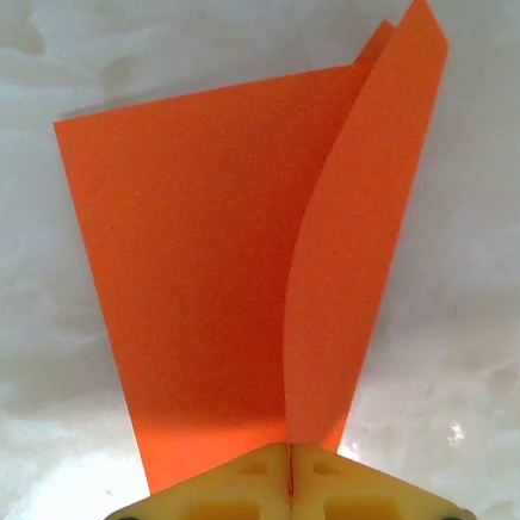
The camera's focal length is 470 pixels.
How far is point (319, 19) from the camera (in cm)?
10.0
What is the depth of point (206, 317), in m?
0.107
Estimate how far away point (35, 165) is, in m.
0.100
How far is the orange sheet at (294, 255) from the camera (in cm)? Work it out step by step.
True size: about 8.4 cm
Edges: (249, 83), (341, 430)
Size in pixels = sqrt((341 - 249)^2 + (430 - 83)^2) = 359 px
Depth = focal length * true size / size in pixels = 470 * 8.4 / 359 = 11.0 cm
